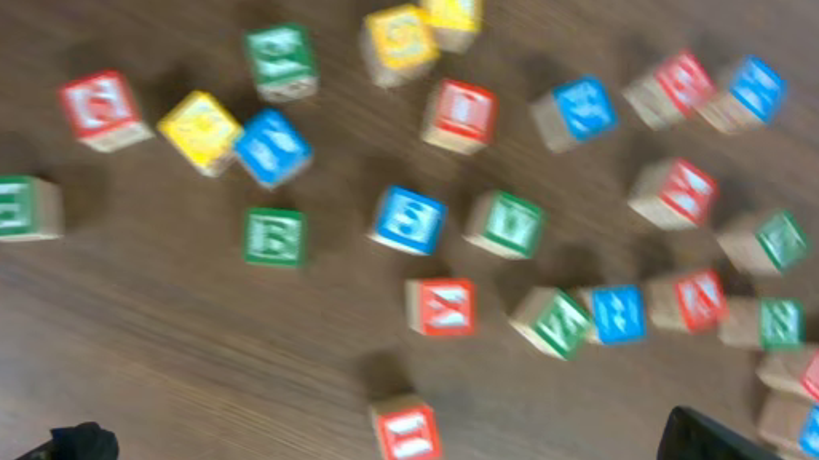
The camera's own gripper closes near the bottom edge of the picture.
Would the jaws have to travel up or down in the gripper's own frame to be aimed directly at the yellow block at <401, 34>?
up
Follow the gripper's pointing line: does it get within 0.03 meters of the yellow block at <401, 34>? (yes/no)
no
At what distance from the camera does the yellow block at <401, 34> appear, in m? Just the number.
0.292
